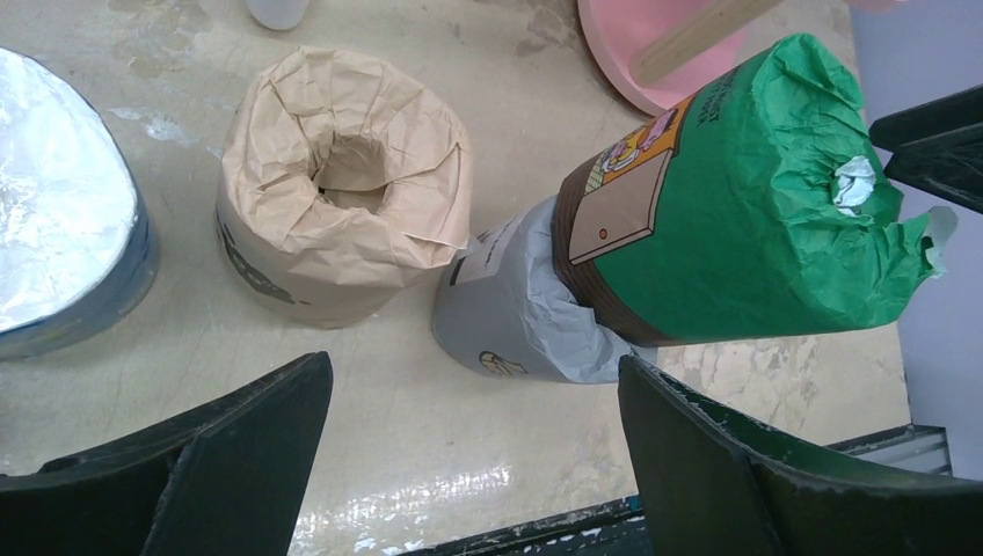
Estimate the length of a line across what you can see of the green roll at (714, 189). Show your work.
Real span ≈ 10.4 cm
Opposite edges: (667, 111), (801, 333)
Span in the image = √((801 − 667)² + (333 − 111)²) = 259 px
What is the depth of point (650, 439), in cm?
11.5
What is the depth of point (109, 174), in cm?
18.0
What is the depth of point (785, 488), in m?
0.063
